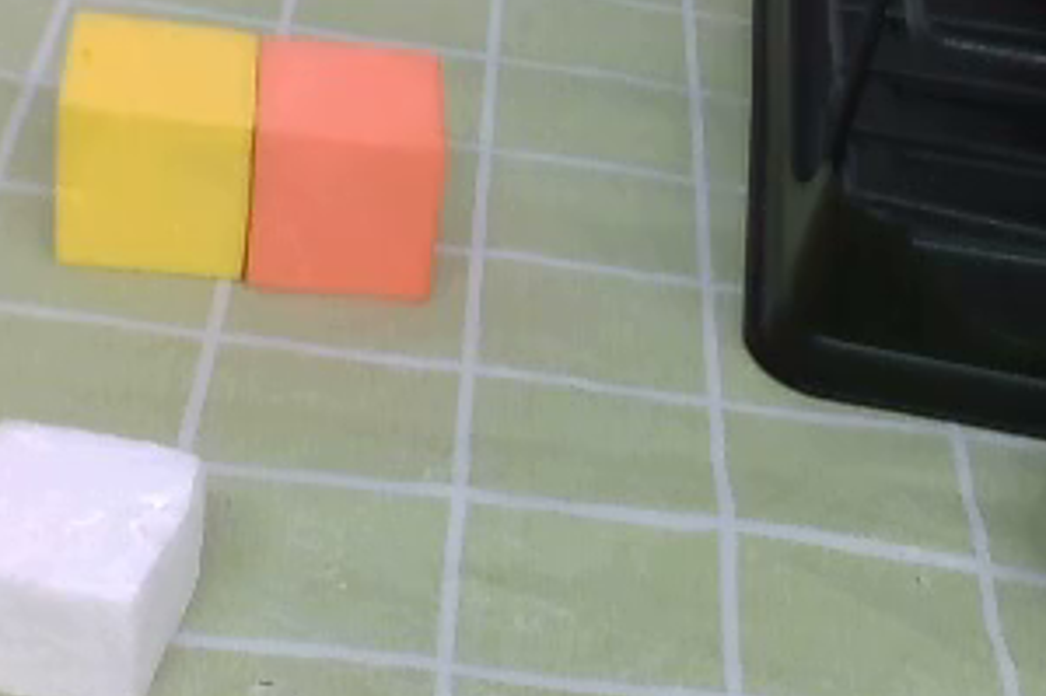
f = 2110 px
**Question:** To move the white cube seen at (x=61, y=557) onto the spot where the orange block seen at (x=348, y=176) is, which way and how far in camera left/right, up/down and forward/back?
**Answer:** right: 3.1 cm, up: 7.4 cm, forward: 9.3 cm

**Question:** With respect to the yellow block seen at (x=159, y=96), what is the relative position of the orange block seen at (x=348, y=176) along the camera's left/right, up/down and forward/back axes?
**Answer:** right: 3.6 cm, down: 1.5 cm, forward: 0.6 cm

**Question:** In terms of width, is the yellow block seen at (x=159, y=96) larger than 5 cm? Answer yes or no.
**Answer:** no

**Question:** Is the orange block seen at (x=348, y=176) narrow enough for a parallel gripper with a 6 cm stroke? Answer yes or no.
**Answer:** yes

